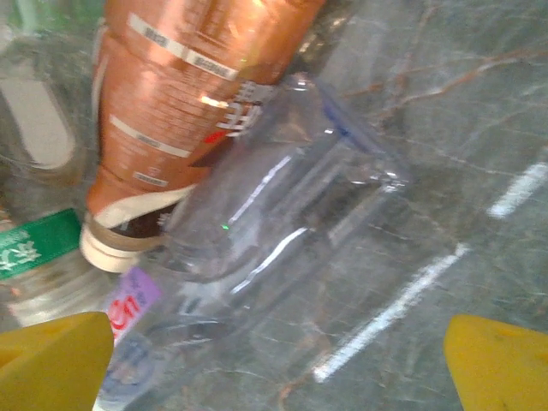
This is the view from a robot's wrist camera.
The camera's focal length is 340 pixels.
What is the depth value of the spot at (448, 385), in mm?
156 mm
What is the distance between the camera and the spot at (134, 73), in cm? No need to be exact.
9 cm
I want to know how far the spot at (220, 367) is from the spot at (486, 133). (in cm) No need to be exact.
17 cm
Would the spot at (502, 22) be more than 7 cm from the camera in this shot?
Yes
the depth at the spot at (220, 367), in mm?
188 mm
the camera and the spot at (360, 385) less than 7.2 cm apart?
No
